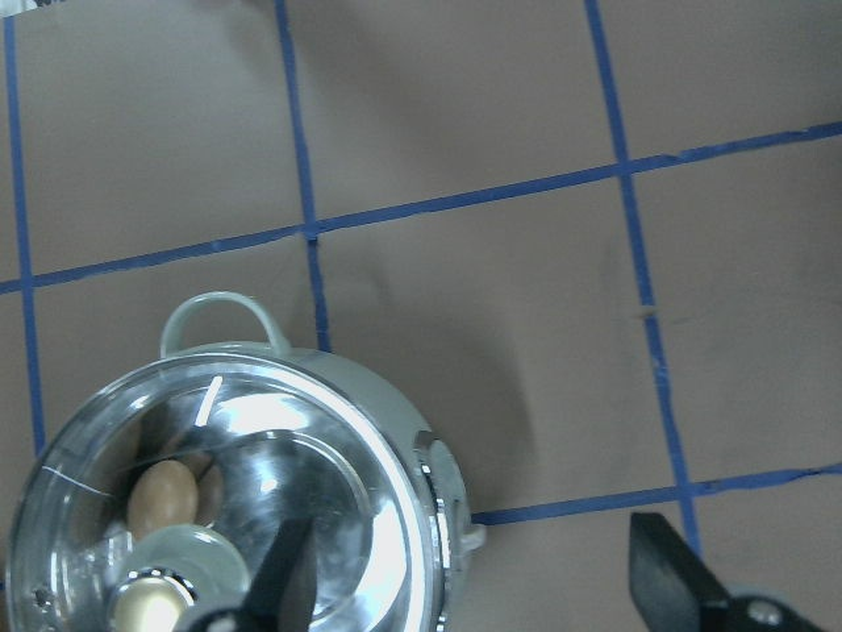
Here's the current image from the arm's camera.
**How much more must the gripper move forward for its fingers to be level with the tan egg @ 165,494?**
23.3 centimeters.

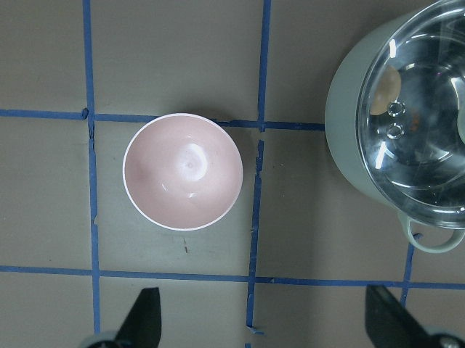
**How much more must the gripper move forward for its fingers to be level with the tan egg?**
25.1 centimeters.

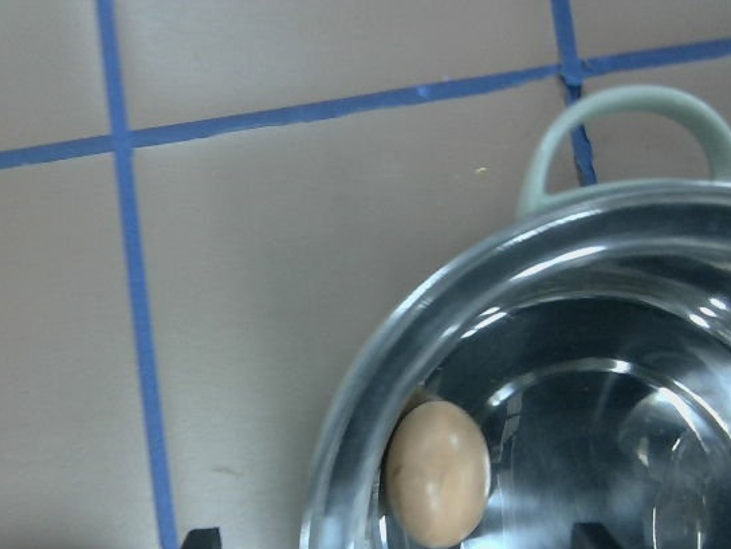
**How much more must the gripper move forward for its fingers to be level with the tan egg?**
9.7 centimeters.

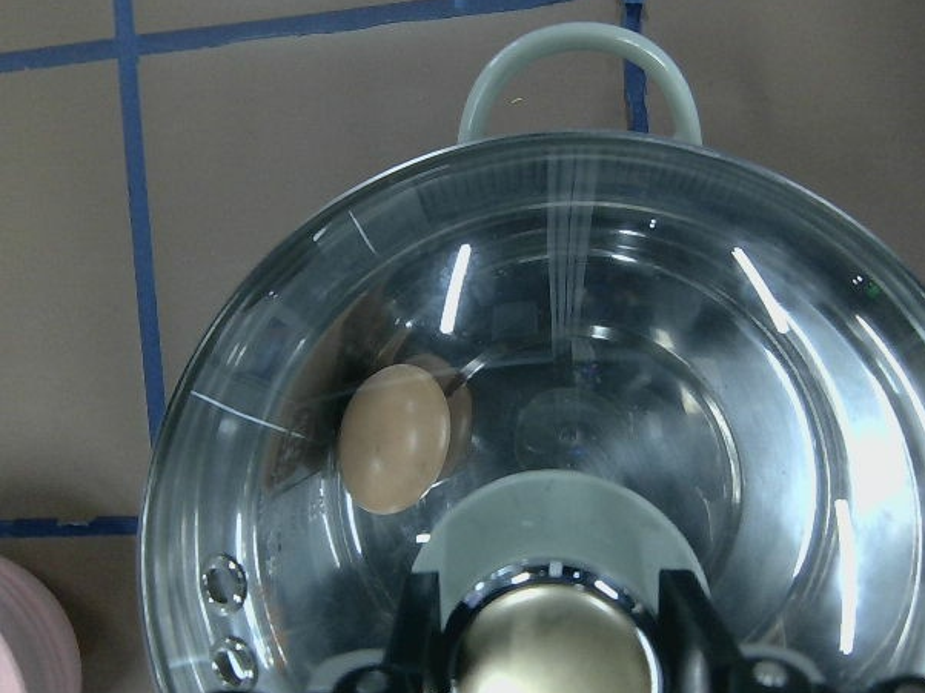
**How much more must the gripper move forward for its fingers to be level with the tan egg @ 394,438?**
10.8 centimeters.

